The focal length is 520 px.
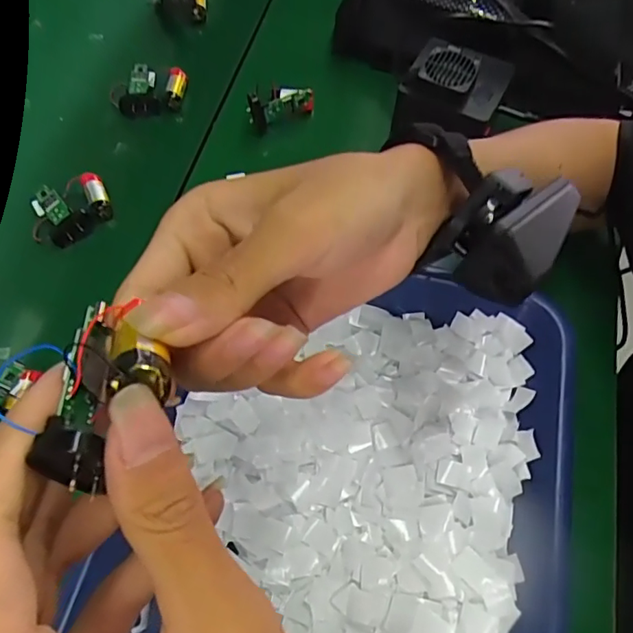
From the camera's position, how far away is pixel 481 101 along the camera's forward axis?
1.339 feet

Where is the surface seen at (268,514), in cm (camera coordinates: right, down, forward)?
(-2.8, 11.4, 30.3)

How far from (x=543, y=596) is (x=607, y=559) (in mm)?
65

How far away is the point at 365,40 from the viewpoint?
18.45 inches

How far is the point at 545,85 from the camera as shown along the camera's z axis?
0.441m

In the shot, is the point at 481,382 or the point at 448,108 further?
the point at 448,108

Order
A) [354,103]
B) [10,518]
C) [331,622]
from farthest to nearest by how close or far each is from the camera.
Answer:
[354,103] > [331,622] > [10,518]

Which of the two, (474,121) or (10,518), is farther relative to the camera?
(474,121)

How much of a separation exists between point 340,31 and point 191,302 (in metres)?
0.417

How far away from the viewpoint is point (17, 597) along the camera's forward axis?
4.14 inches

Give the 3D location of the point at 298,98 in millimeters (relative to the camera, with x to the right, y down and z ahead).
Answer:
(-15, -182, 437)

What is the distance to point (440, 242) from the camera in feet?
0.736

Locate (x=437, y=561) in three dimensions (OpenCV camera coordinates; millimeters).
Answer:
(67, 135, 289)

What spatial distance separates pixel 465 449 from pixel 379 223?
0.190m

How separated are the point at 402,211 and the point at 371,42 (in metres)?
0.336

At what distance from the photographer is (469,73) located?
403 millimetres

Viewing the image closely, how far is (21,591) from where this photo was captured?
10.7cm

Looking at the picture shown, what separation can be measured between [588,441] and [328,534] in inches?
6.91

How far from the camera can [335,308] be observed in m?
0.221

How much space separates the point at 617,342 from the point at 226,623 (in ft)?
1.273

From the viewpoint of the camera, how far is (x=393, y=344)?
35.5 cm

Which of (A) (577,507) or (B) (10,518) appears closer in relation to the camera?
(B) (10,518)

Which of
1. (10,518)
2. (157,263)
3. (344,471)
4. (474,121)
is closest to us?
(10,518)
